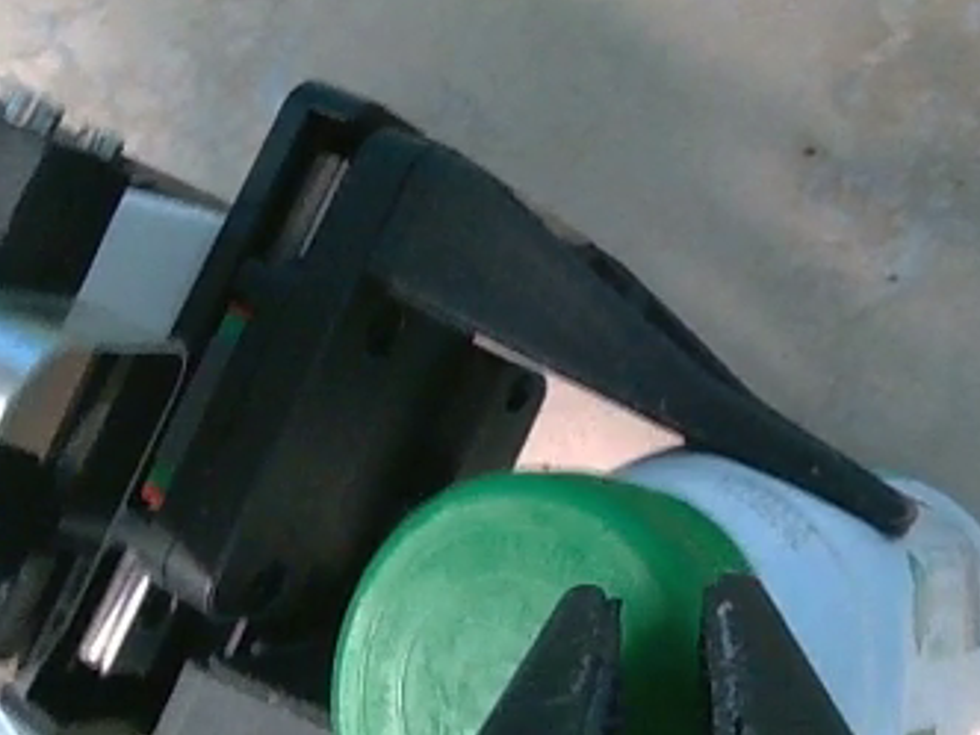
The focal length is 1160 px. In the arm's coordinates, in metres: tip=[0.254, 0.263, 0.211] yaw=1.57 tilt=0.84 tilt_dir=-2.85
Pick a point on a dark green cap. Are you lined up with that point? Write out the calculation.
Dark green cap: at (473, 665)
Spot straight below the gripper: (682, 643)
Gap right in the image ≈ -0.020 m
Gap up in the image ≈ -0.002 m
Image right, in the arm's axes = (cos(yaw), sin(yaw)) = (cos(1.57), sin(1.57)) = (0.001, 1.000)
Image up, in the arm's axes = (-sin(yaw), cos(yaw)) = (-1.000, 0.001)
Move = gap right * image right + gap up * image up = -0.020 * (0.001, 1.000) + (-0.002) * (-1.000, 0.001) = (0.002, -0.020) m
Goal = tip + move = (0.254, 0.263) + (0.002, -0.020) = (0.256, 0.243) m
Distance to move = sqrt(0.002^2 + (-0.020)^2) = 0.02010 m
Lined up (within 0.02 m)? 0.02010 >= 0.02, so no
